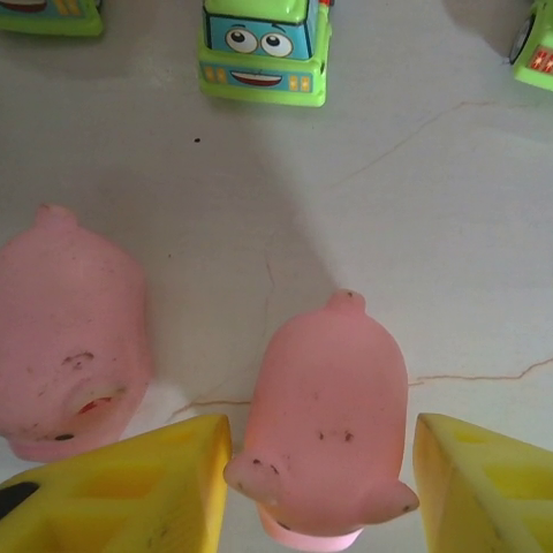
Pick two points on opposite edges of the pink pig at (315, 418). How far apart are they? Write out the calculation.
Actual size ≈ 3.7 cm
Edges: (269, 344), (380, 523)
Apparent size = √((380 - 269)² + (523 - 344)²) = 211 px
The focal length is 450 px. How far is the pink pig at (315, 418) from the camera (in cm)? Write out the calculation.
Depth = focal length × actual size / apparent size = 450 × 3.7 / 211 = 7.9 cm
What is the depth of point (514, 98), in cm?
11.3
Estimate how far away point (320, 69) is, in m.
0.100
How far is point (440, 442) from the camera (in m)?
0.077
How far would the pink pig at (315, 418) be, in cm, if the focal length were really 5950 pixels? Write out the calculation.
Depth = focal length × actual size / apparent size = 5950 × 3.7 / 211 = 104.3 cm
